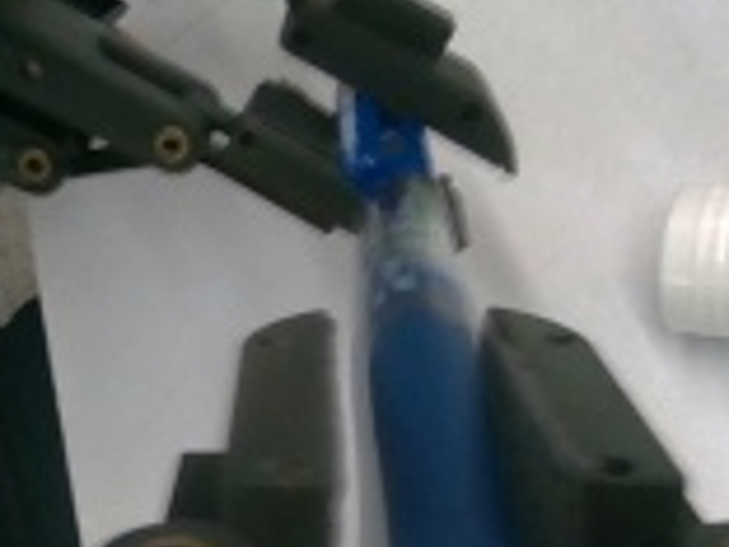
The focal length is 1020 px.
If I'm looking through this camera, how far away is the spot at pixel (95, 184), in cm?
approximately 27.7 centimetres
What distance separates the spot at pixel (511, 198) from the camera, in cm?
approximately 21.5 centimetres
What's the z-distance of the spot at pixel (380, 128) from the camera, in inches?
approximately 6.0 inches
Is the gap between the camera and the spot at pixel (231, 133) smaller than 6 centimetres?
no
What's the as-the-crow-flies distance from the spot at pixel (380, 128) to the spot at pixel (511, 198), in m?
approximately 0.070 metres
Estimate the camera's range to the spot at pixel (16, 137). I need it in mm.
approximately 151 millimetres
